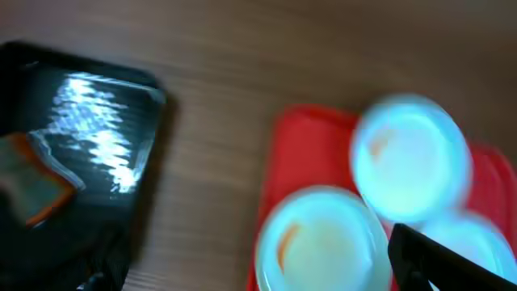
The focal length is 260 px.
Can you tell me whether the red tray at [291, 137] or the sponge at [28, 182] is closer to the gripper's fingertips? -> The red tray
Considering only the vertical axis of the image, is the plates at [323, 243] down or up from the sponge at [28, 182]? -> Down
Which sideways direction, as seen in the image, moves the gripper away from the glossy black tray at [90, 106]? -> Right
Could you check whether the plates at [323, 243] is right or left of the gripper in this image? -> Right
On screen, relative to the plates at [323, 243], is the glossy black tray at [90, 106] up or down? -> Up
